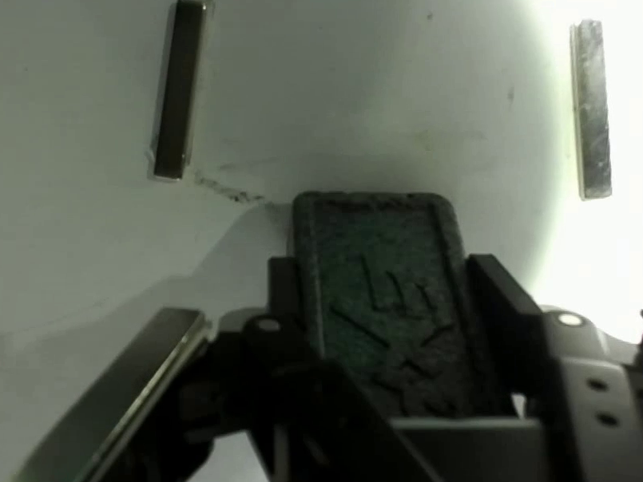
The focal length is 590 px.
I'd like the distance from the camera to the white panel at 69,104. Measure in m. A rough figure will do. 0.20 meters
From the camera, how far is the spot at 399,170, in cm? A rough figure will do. 20 centimeters
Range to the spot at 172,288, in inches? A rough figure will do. 8 inches
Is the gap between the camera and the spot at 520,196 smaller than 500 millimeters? Yes
